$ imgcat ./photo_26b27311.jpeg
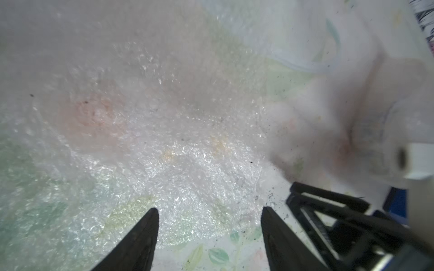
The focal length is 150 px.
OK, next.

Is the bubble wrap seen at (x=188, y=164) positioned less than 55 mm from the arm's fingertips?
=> no
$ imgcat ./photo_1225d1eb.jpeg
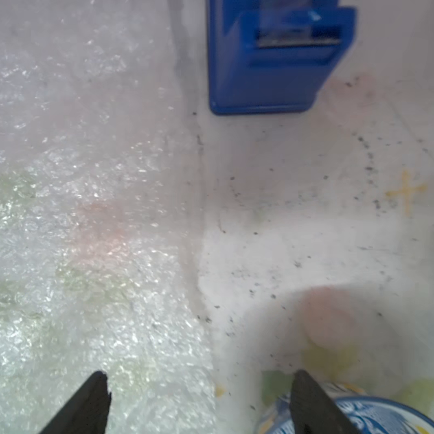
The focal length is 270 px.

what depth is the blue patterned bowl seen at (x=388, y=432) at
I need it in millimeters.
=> About 140 mm from the camera.
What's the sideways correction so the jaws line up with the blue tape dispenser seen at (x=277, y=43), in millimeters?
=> Close to 26 mm to the right.
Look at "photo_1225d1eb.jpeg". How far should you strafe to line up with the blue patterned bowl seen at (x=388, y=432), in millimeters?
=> 96 mm to the right to line up with the blue patterned bowl seen at (x=388, y=432).
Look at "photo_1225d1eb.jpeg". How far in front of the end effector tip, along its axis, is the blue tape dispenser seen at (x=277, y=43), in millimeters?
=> Close to 50 mm.
